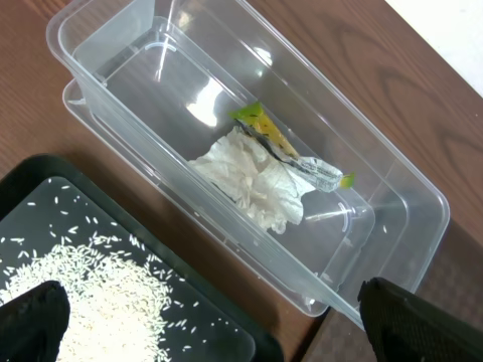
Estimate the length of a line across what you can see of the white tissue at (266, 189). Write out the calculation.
Real size ≈ 10.6 cm
Opposite edges: (214, 144), (301, 219)
Size in the image = √((301 − 214)² + (219 − 144)²) = 115 px
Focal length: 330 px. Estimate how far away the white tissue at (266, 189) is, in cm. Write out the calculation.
Depth = focal length × real size ÷ size in the image = 330 × 10.6 ÷ 115 = 30.4 cm
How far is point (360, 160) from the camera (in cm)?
29.7
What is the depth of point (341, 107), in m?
0.266
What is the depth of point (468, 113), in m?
0.447
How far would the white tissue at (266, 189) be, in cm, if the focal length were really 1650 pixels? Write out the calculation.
Depth = focal length × real size ÷ size in the image = 1650 × 10.6 ÷ 115 = 152.1 cm
